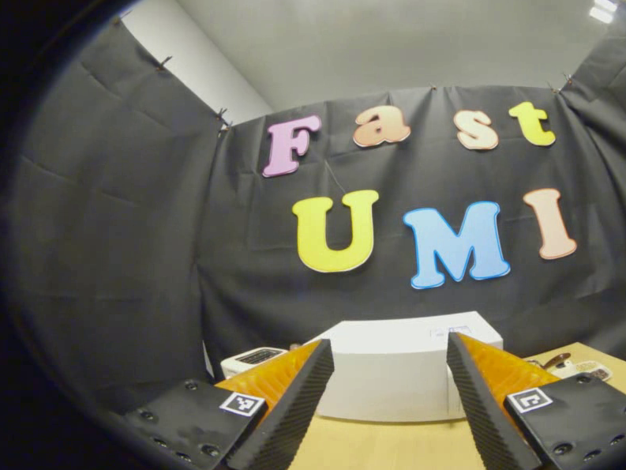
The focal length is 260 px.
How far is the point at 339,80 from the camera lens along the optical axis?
215.8 cm

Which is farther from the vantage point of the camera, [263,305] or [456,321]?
[263,305]

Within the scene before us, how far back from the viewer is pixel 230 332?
3.390ft

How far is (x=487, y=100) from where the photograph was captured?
835 mm

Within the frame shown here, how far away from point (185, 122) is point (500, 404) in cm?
148.0

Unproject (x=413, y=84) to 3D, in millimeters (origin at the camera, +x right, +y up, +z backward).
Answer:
(876, 1707, -1948)

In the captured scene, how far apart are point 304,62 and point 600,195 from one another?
266.3 cm

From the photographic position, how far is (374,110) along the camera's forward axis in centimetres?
104.1

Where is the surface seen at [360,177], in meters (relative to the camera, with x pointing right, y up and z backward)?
(0.185, 0.265, -0.983)

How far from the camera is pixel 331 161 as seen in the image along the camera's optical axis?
3.507 feet

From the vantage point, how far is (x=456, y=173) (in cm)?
82.7

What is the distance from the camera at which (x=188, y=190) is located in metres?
1.106

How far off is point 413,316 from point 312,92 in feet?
8.794

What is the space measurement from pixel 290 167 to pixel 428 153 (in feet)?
2.035

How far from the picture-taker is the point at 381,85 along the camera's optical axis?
2.083 metres

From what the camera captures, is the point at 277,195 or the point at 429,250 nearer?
the point at 429,250

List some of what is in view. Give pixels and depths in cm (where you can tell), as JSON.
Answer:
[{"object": "small white appliance", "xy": [253, 360]}, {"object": "wooden table", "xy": [387, 460]}, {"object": "white microwave oven", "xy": [387, 370], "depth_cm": 43.9}]

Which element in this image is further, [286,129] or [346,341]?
[286,129]
